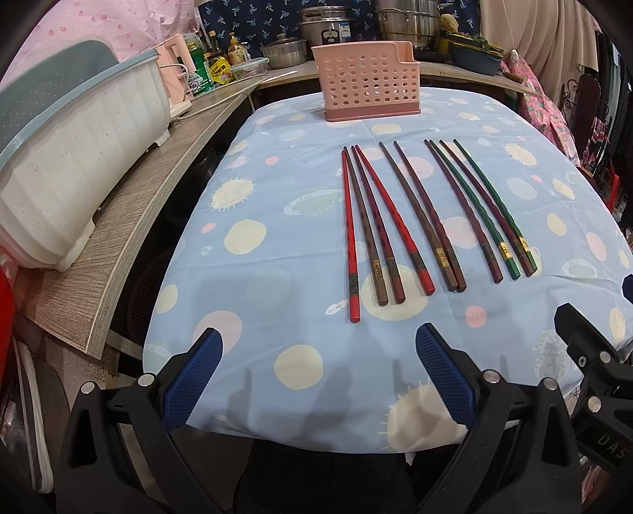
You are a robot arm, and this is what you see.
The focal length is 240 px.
The distance from the camera to point column 168, row 112 comes out to 32.7 centimeters.
In this image, the depth of point column 360, row 217 is roughly 23.7 centimeters.
Point column 366, row 250 sits 21.3 centimeters from the camera.
Of the pair point column 219, row 81 and point column 311, row 194, the one farther out is point column 219, row 81.
Looking at point column 294, row 99 and point column 130, row 191, the camera sits closer to point column 130, row 191.
